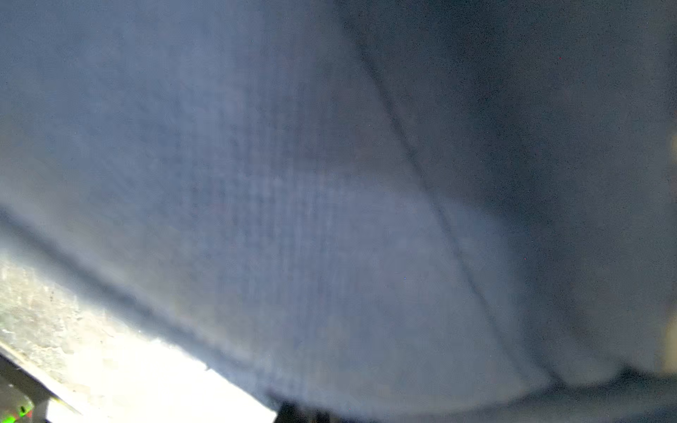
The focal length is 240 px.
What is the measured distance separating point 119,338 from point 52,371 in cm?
8.5

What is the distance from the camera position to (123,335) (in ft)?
0.56

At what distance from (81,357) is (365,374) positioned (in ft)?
0.74

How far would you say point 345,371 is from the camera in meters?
0.07

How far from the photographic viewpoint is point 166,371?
165mm

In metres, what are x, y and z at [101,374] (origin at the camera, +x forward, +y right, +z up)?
(0.181, -0.172, -0.117)

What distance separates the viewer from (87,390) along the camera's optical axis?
0.19 metres

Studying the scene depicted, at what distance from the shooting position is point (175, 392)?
6.53 inches

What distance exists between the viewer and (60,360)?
189mm

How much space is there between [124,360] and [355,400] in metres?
0.20

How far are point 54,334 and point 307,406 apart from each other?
24.8 cm

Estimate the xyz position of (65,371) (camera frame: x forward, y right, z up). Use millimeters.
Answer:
(189, -208, -121)

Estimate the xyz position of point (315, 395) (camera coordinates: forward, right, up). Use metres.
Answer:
(0.064, -0.003, -0.046)

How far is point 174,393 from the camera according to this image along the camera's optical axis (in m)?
0.17

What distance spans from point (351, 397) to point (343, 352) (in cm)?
2.3

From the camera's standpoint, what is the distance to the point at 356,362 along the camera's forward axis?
95 millimetres

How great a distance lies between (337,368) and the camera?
0.07 meters
